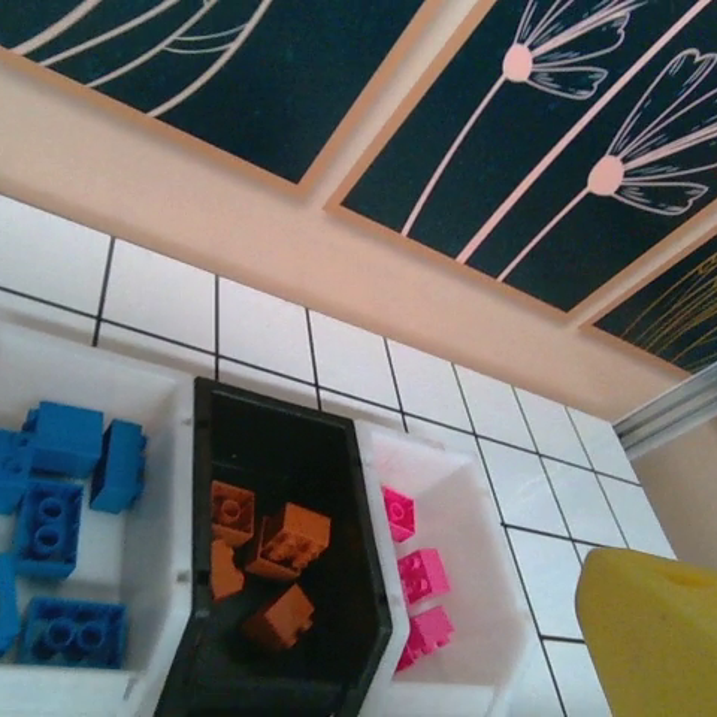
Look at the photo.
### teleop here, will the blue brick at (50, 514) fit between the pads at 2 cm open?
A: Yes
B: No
B

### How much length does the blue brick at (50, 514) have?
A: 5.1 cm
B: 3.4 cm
A

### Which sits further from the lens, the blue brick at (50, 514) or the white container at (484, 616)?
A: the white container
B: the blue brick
A

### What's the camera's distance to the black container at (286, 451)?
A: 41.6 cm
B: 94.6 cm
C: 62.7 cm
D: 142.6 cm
A

